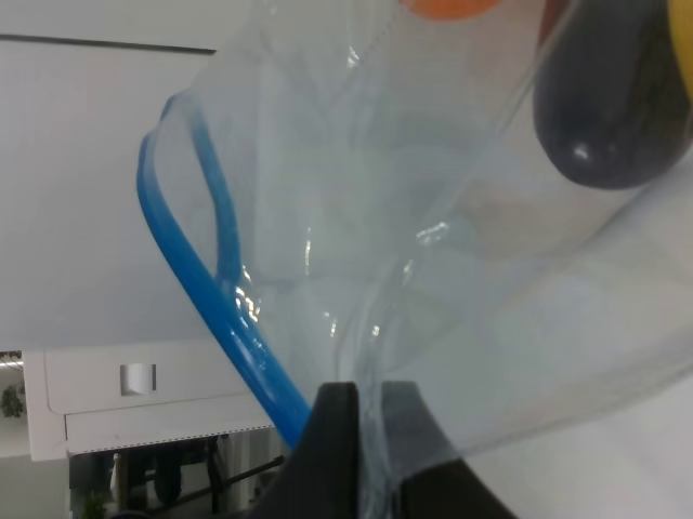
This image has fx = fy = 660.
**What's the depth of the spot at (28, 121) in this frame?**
73.7 centimetres, roughly.

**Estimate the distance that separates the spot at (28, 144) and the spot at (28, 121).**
Around 2.8 centimetres.

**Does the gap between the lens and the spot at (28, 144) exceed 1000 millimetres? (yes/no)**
No

